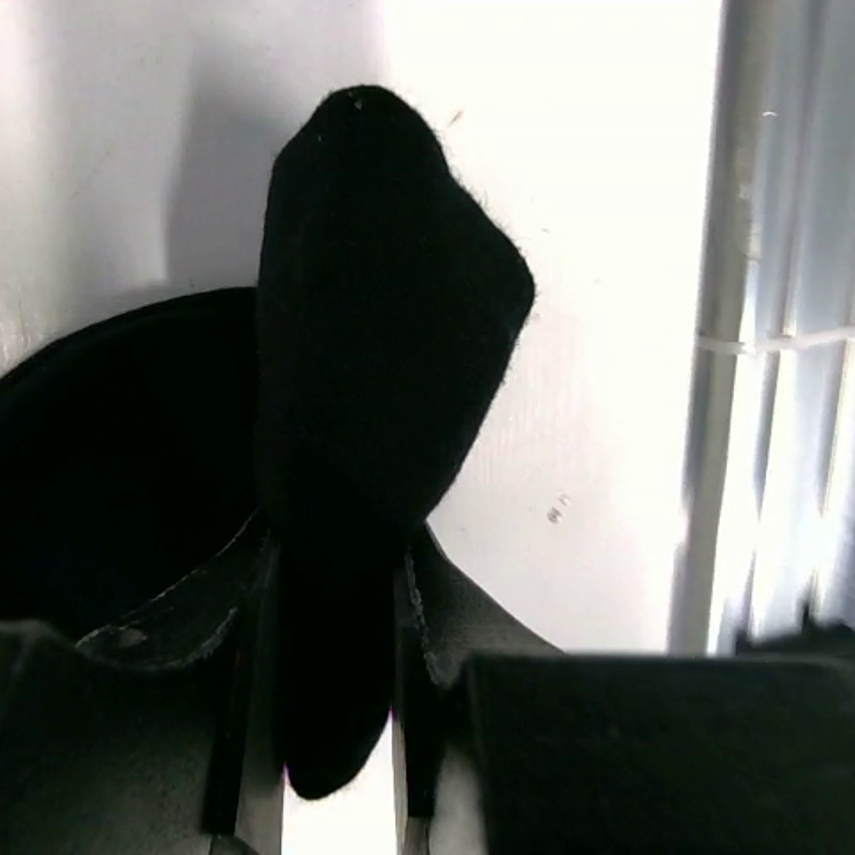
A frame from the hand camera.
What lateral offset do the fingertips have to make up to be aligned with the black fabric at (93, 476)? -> left 2.0 in
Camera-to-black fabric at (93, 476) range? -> 5.3 in
